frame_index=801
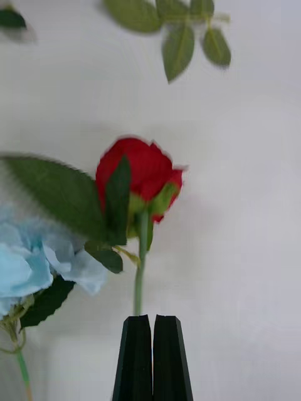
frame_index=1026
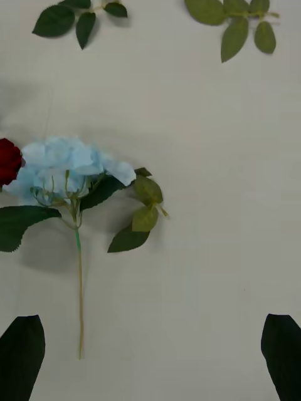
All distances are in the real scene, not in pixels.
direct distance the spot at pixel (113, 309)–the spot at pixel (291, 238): 0.252 m
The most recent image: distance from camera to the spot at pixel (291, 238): 0.313 m
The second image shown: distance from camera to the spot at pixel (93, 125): 0.367 m
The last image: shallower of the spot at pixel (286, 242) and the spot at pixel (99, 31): the spot at pixel (286, 242)
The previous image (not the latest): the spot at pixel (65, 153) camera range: 0.253 m
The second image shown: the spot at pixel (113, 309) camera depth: 0.334 m
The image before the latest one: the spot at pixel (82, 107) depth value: 0.259 m
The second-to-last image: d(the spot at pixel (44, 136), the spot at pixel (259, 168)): 0.226 m
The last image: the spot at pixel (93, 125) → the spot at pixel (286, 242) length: 0.313 m
